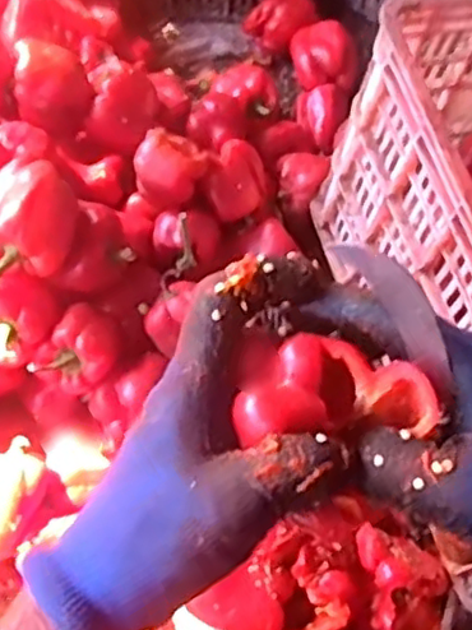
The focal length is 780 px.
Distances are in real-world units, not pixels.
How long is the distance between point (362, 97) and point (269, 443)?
55.1cm

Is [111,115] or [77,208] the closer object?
[77,208]

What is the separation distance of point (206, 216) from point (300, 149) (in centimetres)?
19.8

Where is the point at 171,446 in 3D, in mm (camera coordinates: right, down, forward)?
(-24, 50, 295)

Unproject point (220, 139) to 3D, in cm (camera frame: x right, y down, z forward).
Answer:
(-1.8, -20.4, 92.5)

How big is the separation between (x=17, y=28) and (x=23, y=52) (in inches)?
4.60

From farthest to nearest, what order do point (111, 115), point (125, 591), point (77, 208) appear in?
point (111, 115), point (77, 208), point (125, 591)

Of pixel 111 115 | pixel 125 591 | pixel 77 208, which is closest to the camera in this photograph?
pixel 125 591

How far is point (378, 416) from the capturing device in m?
0.335

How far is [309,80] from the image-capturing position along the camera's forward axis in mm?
1056

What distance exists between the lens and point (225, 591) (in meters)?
0.710

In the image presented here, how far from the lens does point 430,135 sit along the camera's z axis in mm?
637

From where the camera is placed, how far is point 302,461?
28.6cm

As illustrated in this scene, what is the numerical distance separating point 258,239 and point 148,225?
0.127m

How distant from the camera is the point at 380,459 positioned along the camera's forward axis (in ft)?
1.010

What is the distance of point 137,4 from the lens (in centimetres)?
115.1

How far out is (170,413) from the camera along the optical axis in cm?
30.1

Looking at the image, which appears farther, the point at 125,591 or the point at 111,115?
the point at 111,115

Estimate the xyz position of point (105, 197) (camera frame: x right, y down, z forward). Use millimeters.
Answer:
(-143, -129, 871)

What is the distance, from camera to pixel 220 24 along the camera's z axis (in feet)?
3.833

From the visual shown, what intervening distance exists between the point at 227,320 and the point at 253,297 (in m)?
0.016

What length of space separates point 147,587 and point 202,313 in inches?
4.27
